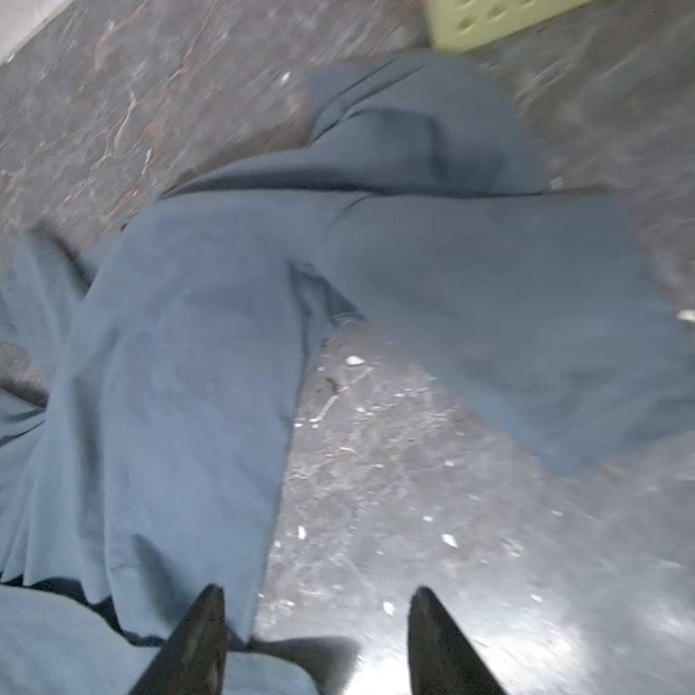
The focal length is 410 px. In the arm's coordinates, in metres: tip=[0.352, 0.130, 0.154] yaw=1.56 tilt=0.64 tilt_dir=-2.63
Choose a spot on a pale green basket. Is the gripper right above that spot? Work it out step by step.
Pale green basket: at (460, 29)
Spot straight below the gripper: (404, 483)
Error right in the picture ~ 0.036 m
Error up in the picture ~ 0.220 m
Picture right, in the arm's axes = (cos(yaw), sin(yaw)) = (cos(1.56), sin(1.56)) = (0.011, 1.000)
Picture up, in the arm's axes = (-sin(yaw), cos(yaw)) = (-1.000, 0.011)
Move = error right * picture right + error up * picture up = 0.036 * (0.011, 1.000) + 0.220 * (-1.000, 0.011) = (-0.220, 0.038) m
New position = tip + move = (0.352, 0.130) + (-0.220, 0.038) = (0.132, 0.168) m
Distance to move = sqrt((-0.220)**2 + 0.038**2) = 0.223 m
Lined up (within 0.02 m)? 0.223 >= 0.02, so no
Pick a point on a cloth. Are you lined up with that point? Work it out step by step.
Cloth: at (107, 500)
Spot straight below the gripper: (404, 483)
Error right in the picture ~ -0.210 m
Error up in the picture ~ -0.023 m
Picture right, in the arm's axes = (cos(yaw), sin(yaw)) = (cos(1.56), sin(1.56)) = (0.011, 1.000)
Picture up, in the arm's axes = (-sin(yaw), cos(yaw)) = (-1.000, 0.011)
Move = error right * picture right + error up * picture up = -0.210 * (0.011, 1.000) + (-0.023) * (-1.000, 0.011) = (0.021, -0.210) m
New position = tip + move = (0.352, 0.130) + (0.021, -0.210) = (0.373, -0.080) m
Distance to move = sqrt(0.021**2 + (-0.210)**2) = 0.211 m
Lined up (within 0.02 m)? 0.211 >= 0.02, so no
